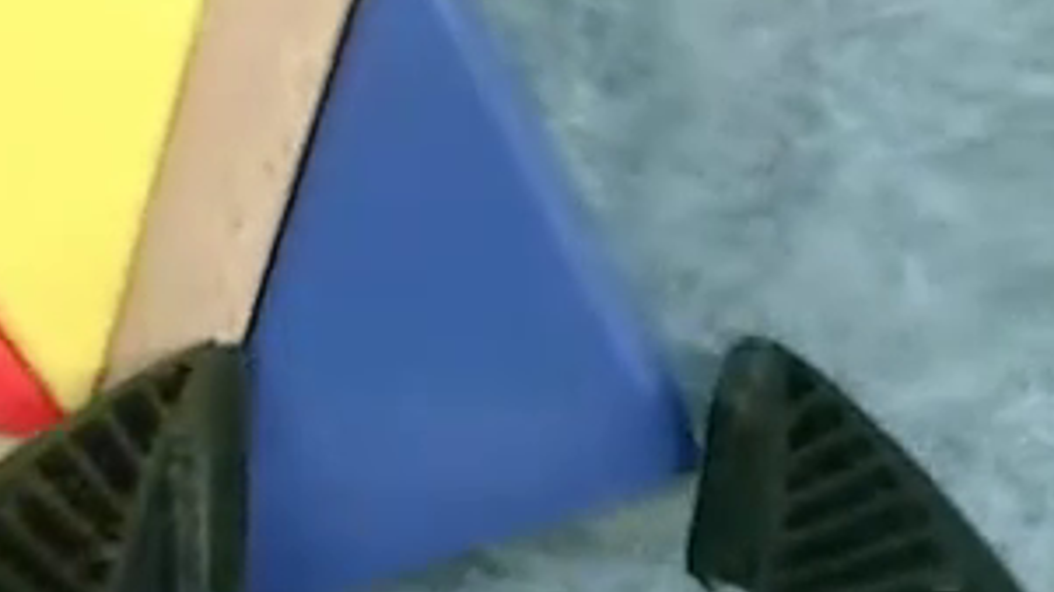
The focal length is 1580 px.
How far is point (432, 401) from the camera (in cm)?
12.0
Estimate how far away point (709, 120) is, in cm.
11.4
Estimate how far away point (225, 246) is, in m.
0.110
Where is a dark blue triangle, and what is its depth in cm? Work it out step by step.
Location: (432, 288)
Edge pixels: (266, 277), (678, 377)
Span in the image = sqrt((678 - 266)^2 + (377 - 277)^2) = 424 px
True span: about 3.3 cm
Depth = focal length * true span / span in the image = 1580 * 3.3 / 424 = 12.3 cm
